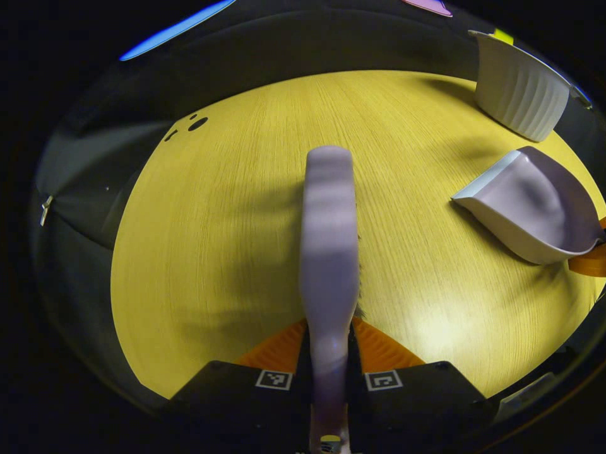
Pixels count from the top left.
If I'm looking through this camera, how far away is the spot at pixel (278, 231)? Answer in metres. 0.189
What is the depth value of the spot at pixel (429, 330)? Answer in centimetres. 11.7
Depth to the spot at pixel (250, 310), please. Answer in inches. 6.3
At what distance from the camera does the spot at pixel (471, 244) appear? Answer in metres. 0.136
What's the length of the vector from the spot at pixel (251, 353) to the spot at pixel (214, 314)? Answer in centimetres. 9.9
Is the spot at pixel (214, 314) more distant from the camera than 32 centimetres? no
